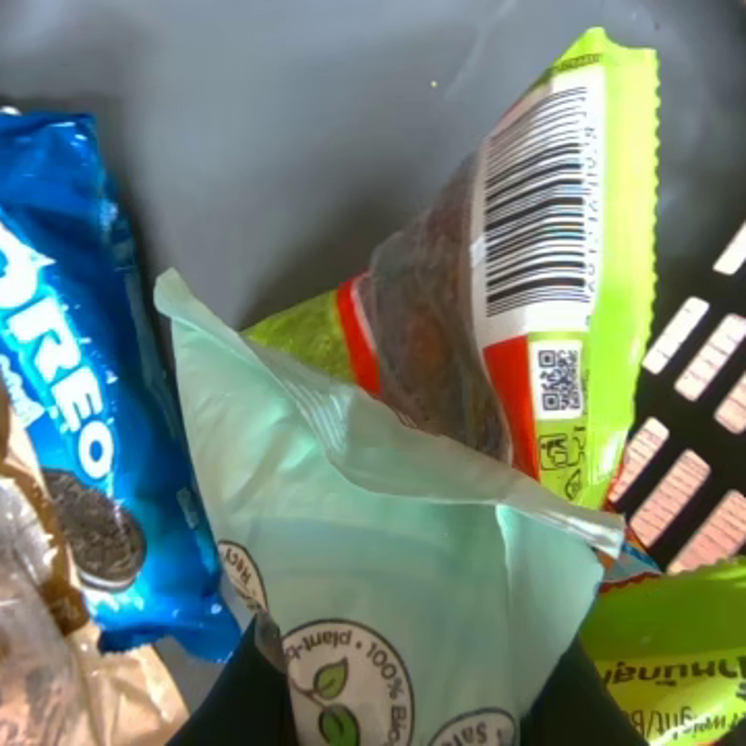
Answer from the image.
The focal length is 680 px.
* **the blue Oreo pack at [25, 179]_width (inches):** 1.9
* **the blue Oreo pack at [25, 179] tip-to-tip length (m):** 0.177
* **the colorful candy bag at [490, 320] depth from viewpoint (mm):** 92
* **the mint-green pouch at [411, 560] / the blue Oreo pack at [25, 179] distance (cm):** 19.2
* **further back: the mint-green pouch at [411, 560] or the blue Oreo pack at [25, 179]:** blue Oreo pack
